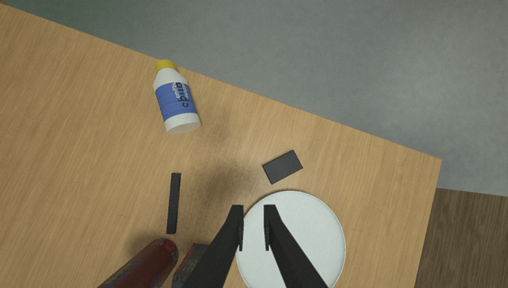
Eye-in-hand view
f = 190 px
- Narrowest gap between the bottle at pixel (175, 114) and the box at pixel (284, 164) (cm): 11.8
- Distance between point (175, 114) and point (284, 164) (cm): 18.2
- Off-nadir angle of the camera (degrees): 7
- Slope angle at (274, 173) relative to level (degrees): 0
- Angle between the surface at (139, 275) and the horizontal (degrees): 90
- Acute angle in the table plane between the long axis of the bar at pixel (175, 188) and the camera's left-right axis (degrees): 88
